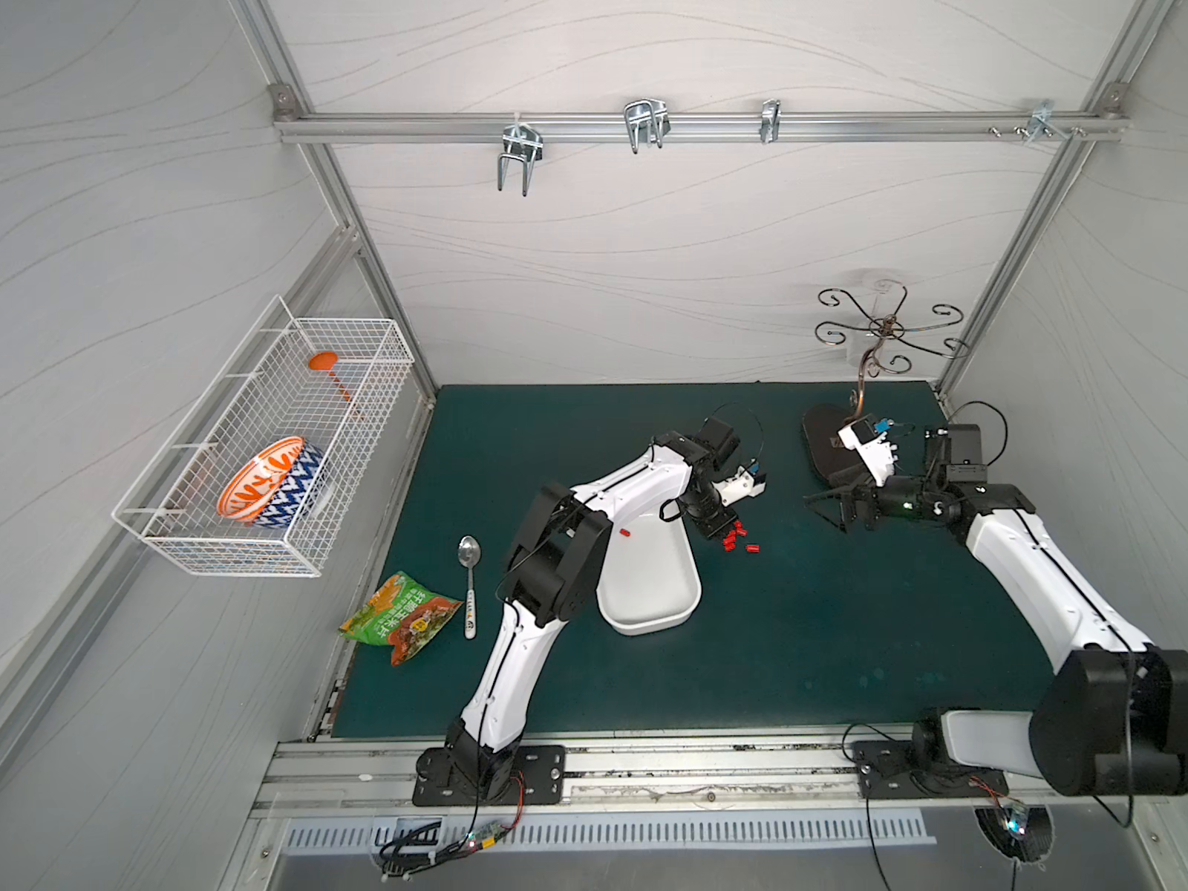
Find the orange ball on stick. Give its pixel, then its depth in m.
(323, 361), 0.800 m
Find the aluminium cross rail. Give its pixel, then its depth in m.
(289, 125), 0.779 m
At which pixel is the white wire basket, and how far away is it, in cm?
(263, 477), 66.0 cm
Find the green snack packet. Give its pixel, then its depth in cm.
(403, 615), 85.8 cm
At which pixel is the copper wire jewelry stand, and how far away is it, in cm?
(887, 333), 88.1 cm
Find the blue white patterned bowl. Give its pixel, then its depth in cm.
(296, 497), 59.6 cm
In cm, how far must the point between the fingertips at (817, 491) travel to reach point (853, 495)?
10.0
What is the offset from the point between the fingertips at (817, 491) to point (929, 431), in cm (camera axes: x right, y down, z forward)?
10.8, -8.8, -12.4
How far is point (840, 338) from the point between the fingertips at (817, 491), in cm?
24.1
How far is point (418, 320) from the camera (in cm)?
111.6
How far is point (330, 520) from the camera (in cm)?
62.7
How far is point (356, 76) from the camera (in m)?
0.796
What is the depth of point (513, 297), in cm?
107.3
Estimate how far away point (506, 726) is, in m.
0.641
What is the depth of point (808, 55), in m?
0.771
